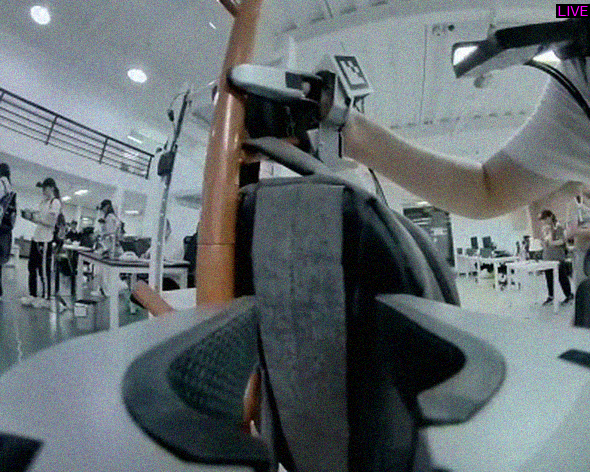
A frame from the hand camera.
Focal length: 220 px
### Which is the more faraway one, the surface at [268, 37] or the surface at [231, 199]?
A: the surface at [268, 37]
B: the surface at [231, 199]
A

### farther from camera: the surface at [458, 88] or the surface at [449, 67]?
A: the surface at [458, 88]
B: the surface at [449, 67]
A

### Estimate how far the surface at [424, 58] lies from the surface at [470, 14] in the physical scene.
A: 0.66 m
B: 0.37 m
A

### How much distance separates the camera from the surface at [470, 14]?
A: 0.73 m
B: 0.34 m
A

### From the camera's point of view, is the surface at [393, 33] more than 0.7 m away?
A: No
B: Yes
B

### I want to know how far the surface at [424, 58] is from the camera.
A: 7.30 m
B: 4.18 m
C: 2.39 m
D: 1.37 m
D

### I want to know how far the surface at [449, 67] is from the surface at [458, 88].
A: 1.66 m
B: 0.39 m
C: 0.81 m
B

